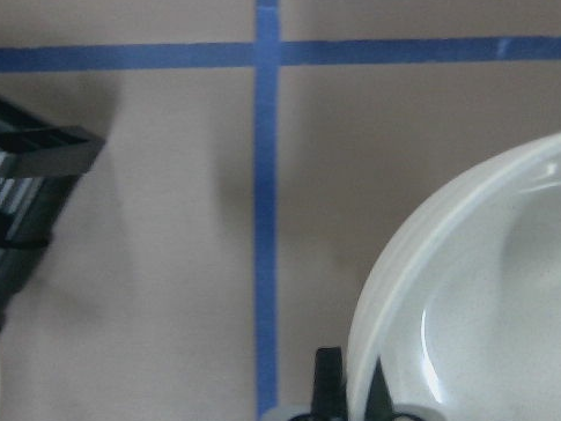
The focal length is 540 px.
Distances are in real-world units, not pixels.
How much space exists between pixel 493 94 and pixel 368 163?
6.2 cm

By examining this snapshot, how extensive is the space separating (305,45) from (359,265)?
3.89 inches

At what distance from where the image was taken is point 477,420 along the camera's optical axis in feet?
0.671

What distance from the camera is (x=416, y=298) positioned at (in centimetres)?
19.7

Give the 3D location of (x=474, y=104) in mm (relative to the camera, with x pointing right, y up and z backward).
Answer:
(84, 46, -228)

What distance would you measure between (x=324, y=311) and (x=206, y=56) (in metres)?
0.123

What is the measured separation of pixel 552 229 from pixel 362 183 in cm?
7.8

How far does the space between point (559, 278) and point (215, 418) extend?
16.1cm

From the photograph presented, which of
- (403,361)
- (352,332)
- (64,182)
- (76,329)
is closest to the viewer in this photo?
(352,332)

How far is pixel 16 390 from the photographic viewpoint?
0.247 metres

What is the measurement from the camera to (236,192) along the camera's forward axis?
0.233 m

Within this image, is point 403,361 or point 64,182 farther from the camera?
point 64,182

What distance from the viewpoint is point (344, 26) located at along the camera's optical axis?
22.0 centimetres

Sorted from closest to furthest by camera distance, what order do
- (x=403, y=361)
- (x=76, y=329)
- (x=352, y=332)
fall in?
(x=352, y=332)
(x=403, y=361)
(x=76, y=329)

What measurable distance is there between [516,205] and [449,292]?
4.0cm

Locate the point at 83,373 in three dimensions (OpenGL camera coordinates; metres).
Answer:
(-0.088, -0.073, -0.247)

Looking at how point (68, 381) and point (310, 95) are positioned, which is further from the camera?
point (68, 381)

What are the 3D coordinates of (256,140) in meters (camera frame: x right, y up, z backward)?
(-0.010, 0.030, -0.229)

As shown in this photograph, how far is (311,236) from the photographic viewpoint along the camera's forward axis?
0.781ft

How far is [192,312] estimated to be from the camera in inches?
9.56

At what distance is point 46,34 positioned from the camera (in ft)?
0.717

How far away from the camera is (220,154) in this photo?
0.230 m
